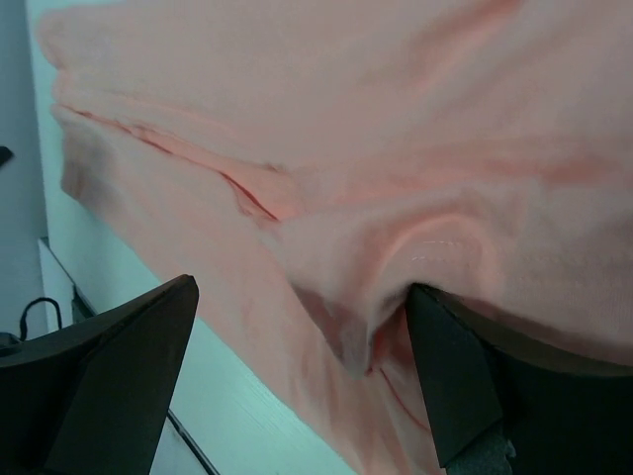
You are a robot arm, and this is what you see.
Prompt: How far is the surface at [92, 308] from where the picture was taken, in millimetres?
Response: 532 millimetres

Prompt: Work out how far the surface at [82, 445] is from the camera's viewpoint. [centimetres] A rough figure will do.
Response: 8 centimetres

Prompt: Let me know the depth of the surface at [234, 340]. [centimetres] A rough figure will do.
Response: 28 centimetres

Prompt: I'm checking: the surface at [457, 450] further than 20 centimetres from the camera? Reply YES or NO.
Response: NO

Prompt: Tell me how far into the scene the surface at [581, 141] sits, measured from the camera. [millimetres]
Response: 120 millimetres

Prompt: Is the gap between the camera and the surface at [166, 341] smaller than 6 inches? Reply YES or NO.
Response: YES

